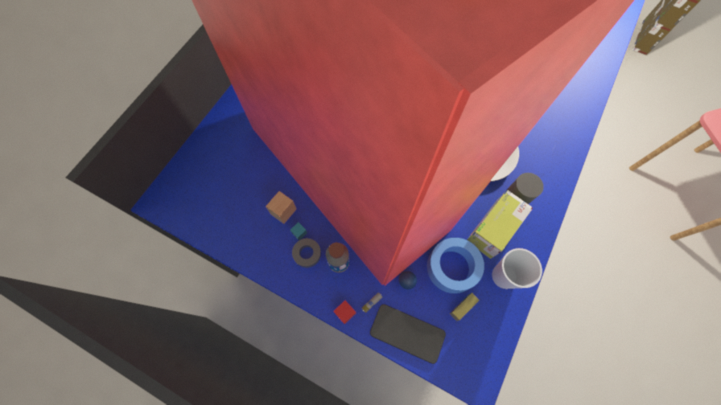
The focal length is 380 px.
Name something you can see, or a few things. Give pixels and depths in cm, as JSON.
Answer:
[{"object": "battery", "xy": [372, 302], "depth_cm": 83.0}, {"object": "block", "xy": [344, 312], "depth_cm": 80.4}, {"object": "phone", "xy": [408, 333], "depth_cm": 81.3}, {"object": "box", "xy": [500, 224], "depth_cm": 83.0}]

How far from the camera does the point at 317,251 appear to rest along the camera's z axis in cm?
86.4

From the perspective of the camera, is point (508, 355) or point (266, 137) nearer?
point (508, 355)

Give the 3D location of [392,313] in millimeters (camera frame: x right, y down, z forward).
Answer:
(68, 240, 828)

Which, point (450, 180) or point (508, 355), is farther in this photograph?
point (508, 355)

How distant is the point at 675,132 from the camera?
2.03 m

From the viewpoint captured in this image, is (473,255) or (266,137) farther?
(266,137)

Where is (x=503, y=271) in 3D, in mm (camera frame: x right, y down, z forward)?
(287, 138, 771)

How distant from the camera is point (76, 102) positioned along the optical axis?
2070mm

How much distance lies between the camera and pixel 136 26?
226.1 centimetres

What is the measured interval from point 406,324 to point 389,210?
0.45 meters

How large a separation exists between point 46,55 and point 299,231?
90.04 inches

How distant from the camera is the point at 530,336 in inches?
65.60

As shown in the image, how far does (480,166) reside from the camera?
440mm

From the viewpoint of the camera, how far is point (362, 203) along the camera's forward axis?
0.54 m

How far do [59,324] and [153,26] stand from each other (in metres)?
2.13

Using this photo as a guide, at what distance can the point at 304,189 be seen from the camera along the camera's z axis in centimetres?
91.6
